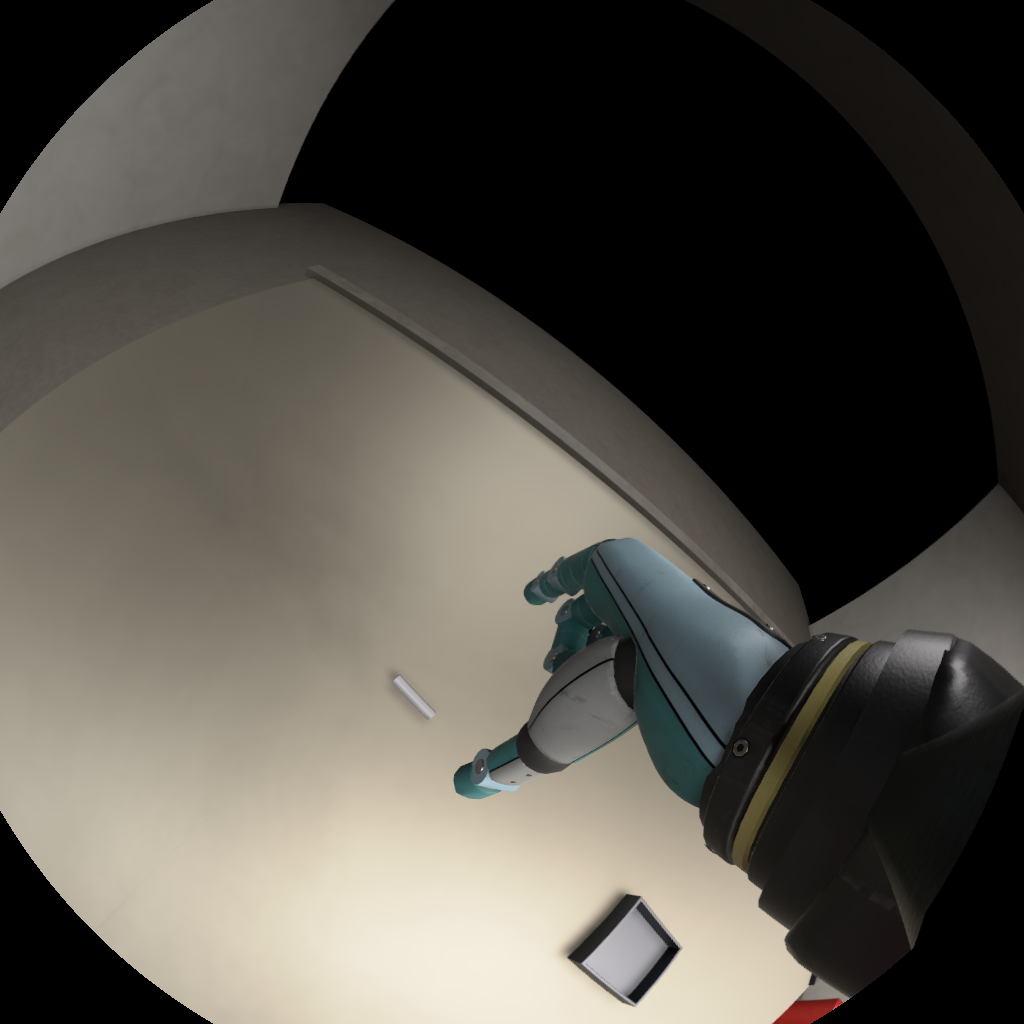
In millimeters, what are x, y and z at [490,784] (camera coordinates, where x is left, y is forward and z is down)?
(8, 113, 108)

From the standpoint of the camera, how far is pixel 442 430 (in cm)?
47.9

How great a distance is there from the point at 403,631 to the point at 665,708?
10.70 inches

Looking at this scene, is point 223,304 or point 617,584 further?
point 223,304

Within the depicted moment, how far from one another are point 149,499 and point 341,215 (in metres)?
5.097

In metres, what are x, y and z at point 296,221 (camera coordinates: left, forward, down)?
(2.285, 2.397, -3.080)

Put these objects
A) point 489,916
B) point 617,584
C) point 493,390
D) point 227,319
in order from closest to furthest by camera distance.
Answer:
point 617,584
point 489,916
point 227,319
point 493,390

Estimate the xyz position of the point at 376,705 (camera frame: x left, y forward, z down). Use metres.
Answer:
(0.109, 0.244, 0.155)

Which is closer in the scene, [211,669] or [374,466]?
[211,669]

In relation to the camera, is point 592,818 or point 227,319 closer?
point 592,818

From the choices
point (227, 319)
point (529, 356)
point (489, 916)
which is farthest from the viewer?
point (529, 356)

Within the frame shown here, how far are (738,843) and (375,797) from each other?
26.7cm

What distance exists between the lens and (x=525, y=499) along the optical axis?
0.494 metres

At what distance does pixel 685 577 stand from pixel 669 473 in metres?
3.580

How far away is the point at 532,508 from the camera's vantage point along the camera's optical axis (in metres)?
0.491

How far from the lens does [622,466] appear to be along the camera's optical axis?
272.4 centimetres

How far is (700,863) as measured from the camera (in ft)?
0.888

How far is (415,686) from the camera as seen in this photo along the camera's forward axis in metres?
0.272

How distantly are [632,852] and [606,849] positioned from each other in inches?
1.78

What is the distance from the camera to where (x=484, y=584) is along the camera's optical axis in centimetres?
37.5

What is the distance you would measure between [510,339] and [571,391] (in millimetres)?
742

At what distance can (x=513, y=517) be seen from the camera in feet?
1.507

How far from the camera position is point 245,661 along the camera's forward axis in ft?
0.662
